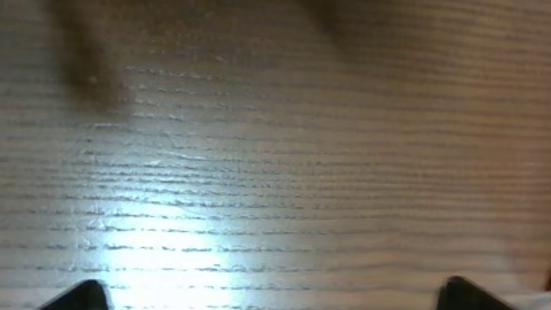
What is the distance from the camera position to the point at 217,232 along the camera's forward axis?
15.9cm

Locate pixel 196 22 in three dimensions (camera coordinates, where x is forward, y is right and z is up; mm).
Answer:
(134, -25, 41)

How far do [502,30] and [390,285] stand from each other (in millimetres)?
113

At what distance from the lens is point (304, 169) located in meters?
0.160

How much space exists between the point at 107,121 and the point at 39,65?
0.99 inches

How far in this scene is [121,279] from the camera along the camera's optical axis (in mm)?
155

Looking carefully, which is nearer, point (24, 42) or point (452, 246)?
point (24, 42)

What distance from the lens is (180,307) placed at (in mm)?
165

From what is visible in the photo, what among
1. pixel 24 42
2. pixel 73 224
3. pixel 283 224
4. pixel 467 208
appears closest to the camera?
pixel 24 42

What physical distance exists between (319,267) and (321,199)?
0.030 meters

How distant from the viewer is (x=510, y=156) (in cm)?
18.4

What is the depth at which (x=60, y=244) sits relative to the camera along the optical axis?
14.6 centimetres

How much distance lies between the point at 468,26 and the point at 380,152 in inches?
2.22

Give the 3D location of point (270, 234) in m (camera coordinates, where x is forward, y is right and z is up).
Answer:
(0.165, -0.002, -0.030)

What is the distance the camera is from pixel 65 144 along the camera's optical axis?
0.445 feet

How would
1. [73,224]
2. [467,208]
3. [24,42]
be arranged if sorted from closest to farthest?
[24,42]
[73,224]
[467,208]

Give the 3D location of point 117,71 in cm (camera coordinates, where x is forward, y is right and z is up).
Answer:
(13.3, -4.9, 2.6)

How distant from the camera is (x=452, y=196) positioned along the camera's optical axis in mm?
183

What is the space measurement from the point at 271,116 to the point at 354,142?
3.4 centimetres

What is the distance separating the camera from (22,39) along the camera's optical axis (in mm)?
123

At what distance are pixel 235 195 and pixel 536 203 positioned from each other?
5.47 inches

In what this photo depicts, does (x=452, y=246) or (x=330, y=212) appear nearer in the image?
(x=330, y=212)

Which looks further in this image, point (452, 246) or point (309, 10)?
point (452, 246)
